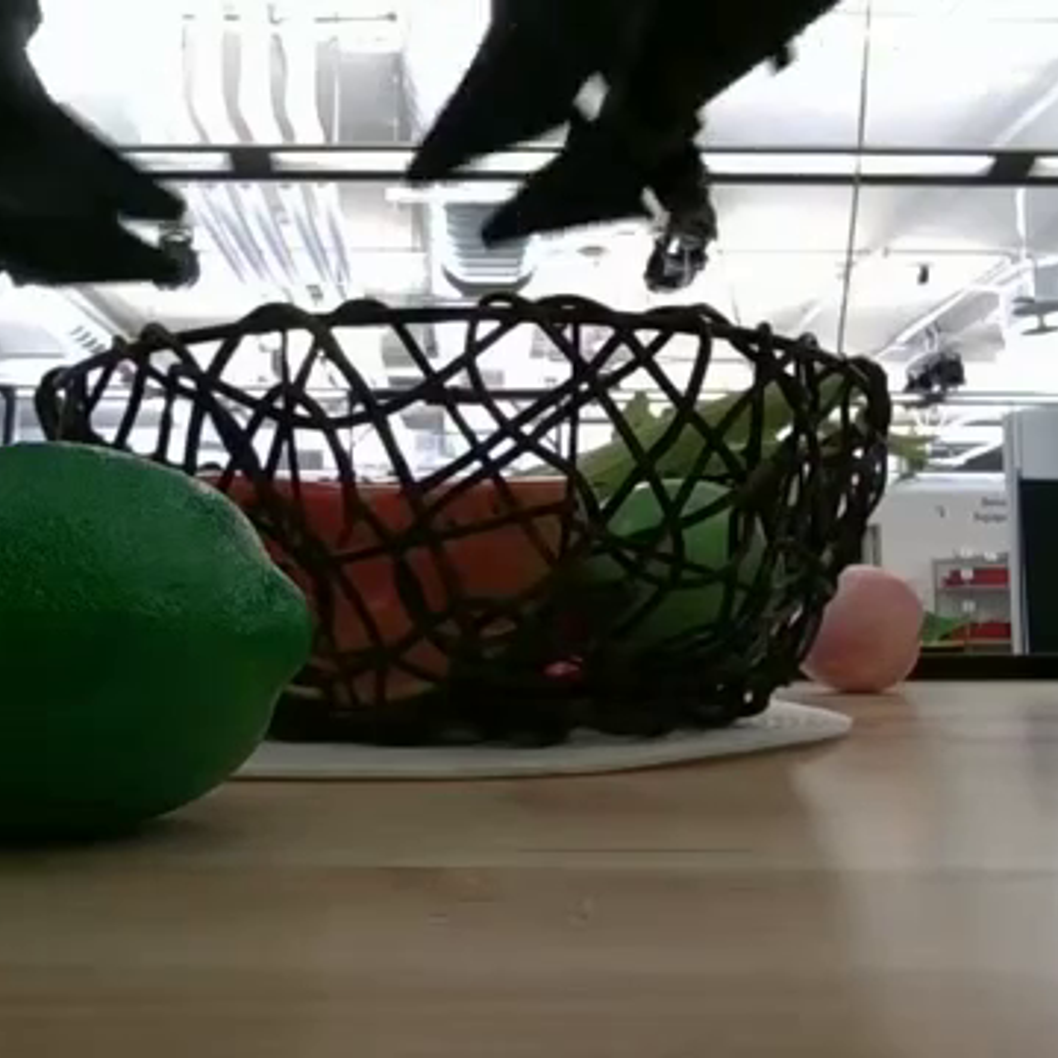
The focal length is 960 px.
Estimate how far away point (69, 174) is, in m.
0.344
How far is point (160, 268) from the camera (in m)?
0.436
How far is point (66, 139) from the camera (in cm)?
34.5
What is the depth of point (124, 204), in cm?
35.5
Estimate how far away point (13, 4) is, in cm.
38.6
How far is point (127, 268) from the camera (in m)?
0.432
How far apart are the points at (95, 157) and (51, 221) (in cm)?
9.5
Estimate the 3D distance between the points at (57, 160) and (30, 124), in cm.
1.5
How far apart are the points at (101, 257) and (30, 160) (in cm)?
9.2
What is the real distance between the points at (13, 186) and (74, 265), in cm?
9.8
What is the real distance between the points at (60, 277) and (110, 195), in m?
0.096
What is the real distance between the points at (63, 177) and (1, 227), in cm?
10.6
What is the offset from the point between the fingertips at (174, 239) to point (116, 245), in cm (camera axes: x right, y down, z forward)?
-3.6, -0.6, 2.9
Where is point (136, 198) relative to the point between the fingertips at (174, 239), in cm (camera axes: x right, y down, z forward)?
0.0, -0.1, -4.6
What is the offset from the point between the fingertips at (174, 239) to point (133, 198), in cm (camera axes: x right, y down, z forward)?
-0.1, -0.1, -4.7
